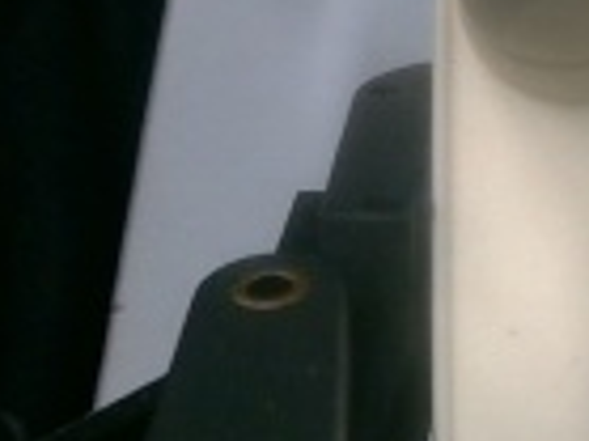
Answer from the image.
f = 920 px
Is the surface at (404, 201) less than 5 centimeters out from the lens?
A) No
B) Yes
A

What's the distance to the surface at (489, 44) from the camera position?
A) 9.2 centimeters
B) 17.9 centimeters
A

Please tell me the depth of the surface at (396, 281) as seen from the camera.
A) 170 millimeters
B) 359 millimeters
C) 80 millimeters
C

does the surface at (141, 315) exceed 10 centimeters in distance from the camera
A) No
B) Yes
B

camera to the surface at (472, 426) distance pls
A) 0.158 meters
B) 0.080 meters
B

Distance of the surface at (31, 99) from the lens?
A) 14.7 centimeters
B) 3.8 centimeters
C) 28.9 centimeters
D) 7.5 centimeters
C

